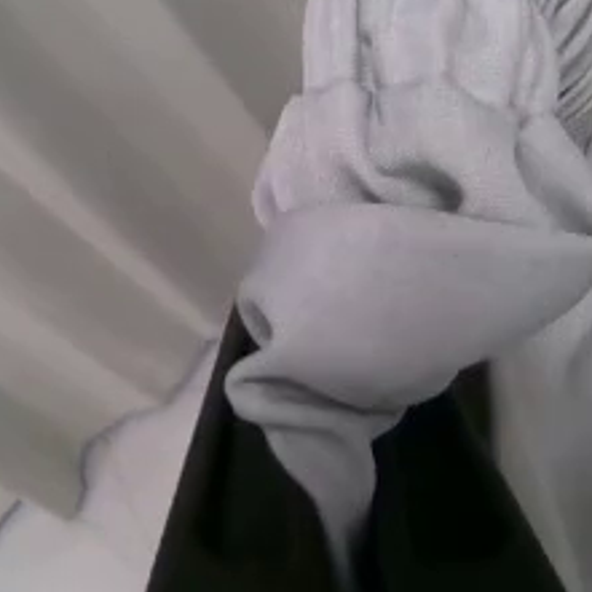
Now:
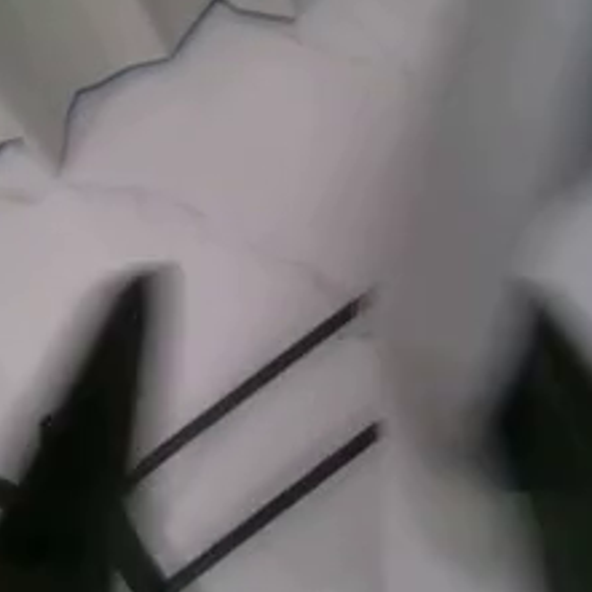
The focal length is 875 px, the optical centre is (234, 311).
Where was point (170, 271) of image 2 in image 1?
hidden
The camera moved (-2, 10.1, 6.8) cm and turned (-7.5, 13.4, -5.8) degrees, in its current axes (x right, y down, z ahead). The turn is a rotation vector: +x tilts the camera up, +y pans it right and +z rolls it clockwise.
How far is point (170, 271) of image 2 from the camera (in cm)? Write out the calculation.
In image 1: hidden, so can't triangulate
Estimated depth ≈ 120.0 cm
